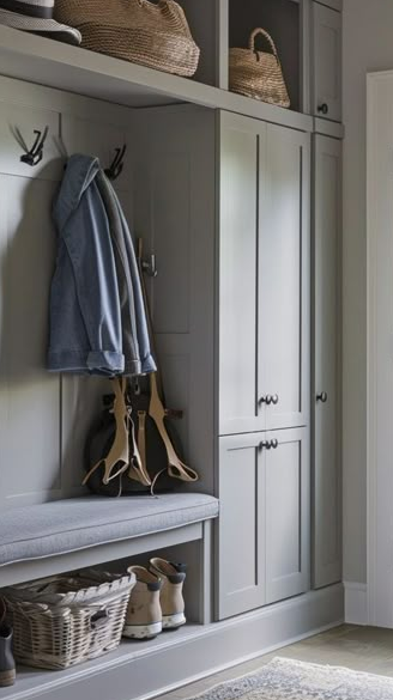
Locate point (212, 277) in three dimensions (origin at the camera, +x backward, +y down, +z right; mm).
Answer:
(-4241, -268, 59)

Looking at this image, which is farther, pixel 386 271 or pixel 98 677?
pixel 386 271

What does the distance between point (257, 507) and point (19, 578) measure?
1303 millimetres

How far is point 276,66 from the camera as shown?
15.0 feet

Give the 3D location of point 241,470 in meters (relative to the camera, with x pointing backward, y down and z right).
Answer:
(-4.35, 0.46, 0.17)

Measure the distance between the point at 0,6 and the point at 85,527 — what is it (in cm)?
157

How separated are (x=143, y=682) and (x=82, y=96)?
2048 millimetres

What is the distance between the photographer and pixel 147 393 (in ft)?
14.4

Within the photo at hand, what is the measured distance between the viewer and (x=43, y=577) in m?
3.54

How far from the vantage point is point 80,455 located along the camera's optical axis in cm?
419

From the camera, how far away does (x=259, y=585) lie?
4.45 meters

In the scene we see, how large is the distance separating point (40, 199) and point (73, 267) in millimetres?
269

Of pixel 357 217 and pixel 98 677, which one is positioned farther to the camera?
pixel 357 217

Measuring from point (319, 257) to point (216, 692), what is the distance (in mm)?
1872

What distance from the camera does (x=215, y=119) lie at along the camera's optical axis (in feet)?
13.9

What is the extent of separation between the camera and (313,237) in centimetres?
480

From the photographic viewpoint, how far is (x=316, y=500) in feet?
15.8

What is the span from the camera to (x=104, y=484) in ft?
13.4

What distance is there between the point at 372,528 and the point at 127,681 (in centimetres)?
153

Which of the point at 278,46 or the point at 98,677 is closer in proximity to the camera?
the point at 98,677

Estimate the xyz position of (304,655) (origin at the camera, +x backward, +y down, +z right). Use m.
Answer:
(-4.41, 1.17, 0.42)
